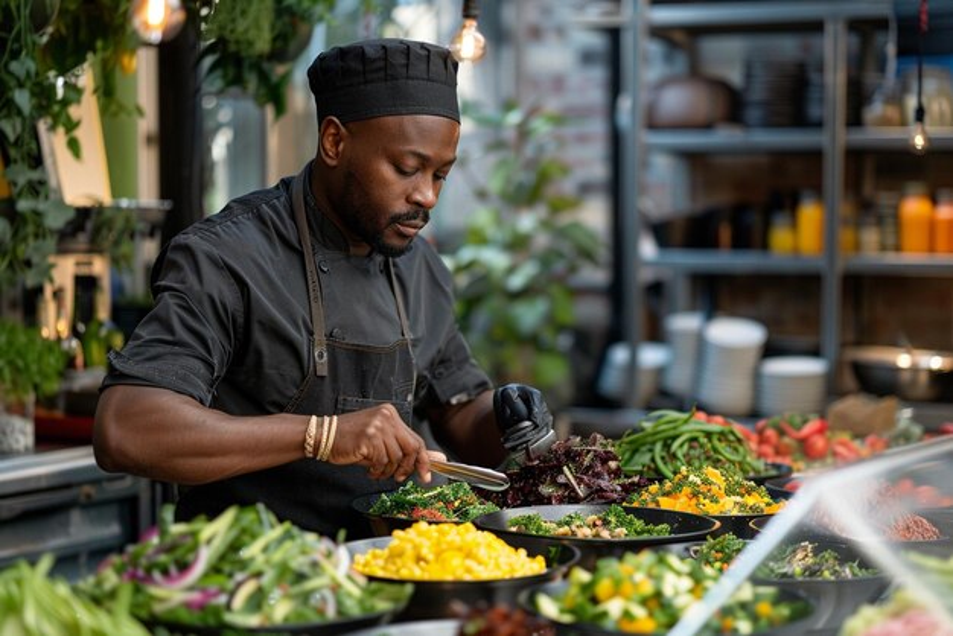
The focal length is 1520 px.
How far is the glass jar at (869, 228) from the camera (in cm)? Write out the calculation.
Edge pixels: (868, 207), (871, 253)
Physical size ~ 20.5 cm
Size in the image = sqrt((871 - 868)**2 + (253 - 207)**2) = 46 px
Distance = focal length * physical size / size in the image = 1520 * 20.5 / 46 = 677.4 cm
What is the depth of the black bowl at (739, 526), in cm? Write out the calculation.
Edge pixels: (713, 518), (773, 515)
Physical size ~ 11.3 cm
Size in the image = sqrt((773 - 713)**2 + (518 - 515)**2) = 60 px
Distance = focal length * physical size / size in the image = 1520 * 11.3 / 60 = 286.3 cm
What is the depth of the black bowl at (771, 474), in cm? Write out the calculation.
Edge pixels: (746, 479), (790, 465)
Physical size ~ 11.0 cm
Size in the image = sqrt((790 - 746)**2 + (479 - 465)**2) = 46 px
Distance = focal length * physical size / size in the image = 1520 * 11.0 / 46 = 363.5 cm
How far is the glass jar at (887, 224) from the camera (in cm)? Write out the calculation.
Edge pixels: (887, 190), (886, 251)
Physical size ~ 26.9 cm
Size in the image = sqrt((887 - 886)**2 + (251 - 190)**2) = 61 px
Distance = focal length * physical size / size in the image = 1520 * 26.9 / 61 = 670.3 cm
